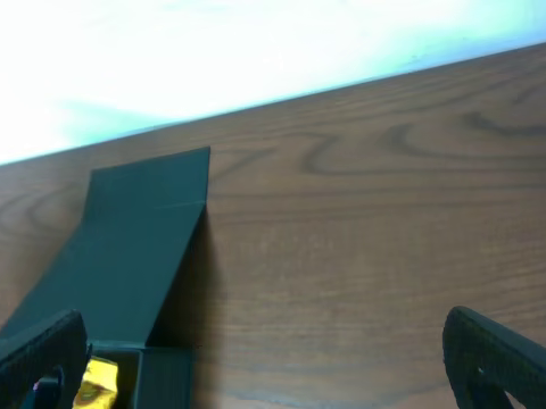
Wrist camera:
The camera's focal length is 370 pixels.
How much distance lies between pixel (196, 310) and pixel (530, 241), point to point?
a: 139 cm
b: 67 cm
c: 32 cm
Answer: c
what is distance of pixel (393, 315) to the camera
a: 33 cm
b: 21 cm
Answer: a
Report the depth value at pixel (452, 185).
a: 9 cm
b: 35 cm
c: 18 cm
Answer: b
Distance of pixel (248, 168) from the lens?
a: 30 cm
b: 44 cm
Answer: b
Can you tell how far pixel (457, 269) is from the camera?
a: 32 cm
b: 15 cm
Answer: a
